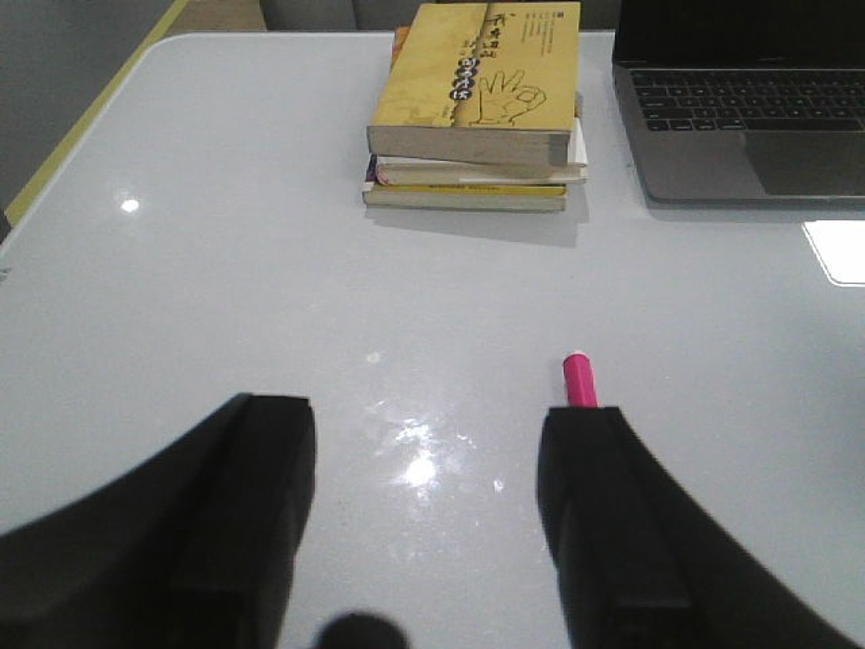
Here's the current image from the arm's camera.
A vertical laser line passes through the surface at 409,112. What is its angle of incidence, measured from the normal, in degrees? ~2°
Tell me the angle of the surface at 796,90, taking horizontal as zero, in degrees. ~0°
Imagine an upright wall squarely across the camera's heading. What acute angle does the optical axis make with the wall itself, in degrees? ~42°
